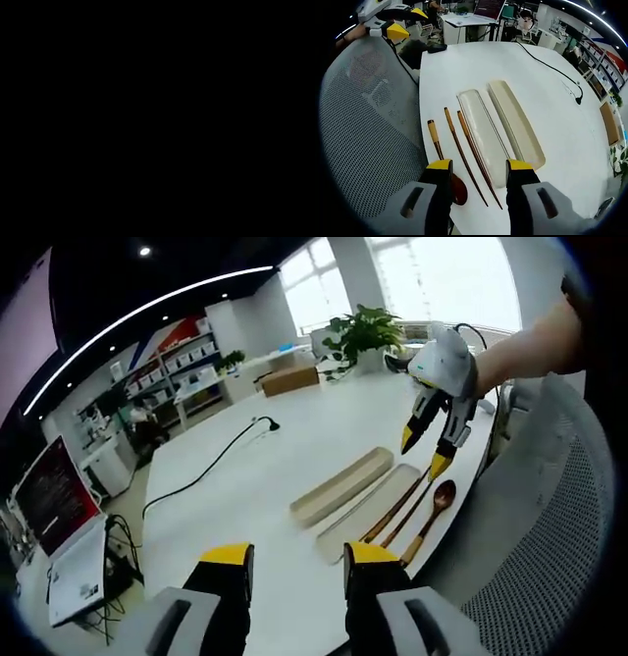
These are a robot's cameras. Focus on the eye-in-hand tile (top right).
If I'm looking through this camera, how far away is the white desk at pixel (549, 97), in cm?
29.3 cm
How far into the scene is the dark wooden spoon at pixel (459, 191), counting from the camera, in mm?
142 mm
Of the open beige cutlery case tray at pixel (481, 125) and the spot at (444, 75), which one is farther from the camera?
the spot at (444, 75)
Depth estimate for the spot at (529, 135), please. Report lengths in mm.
206 mm
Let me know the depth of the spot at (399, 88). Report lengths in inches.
8.2 in
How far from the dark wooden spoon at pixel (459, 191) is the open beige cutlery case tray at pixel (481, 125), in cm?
14.4 cm
